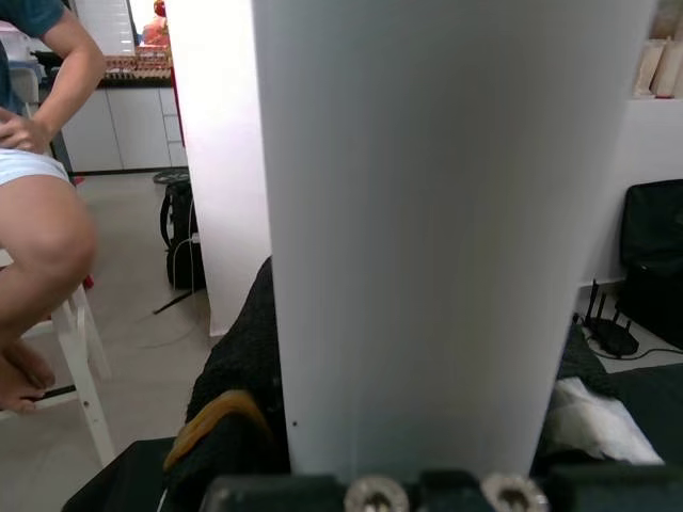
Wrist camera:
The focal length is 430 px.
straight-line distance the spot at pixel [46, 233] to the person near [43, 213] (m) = 0.036
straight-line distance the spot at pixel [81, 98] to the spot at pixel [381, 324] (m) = 1.083
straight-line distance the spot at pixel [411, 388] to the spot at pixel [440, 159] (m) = 0.034
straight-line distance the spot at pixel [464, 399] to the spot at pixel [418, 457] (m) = 0.013
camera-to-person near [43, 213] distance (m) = 0.728
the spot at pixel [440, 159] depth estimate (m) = 0.051
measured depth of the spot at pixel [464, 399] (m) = 0.064
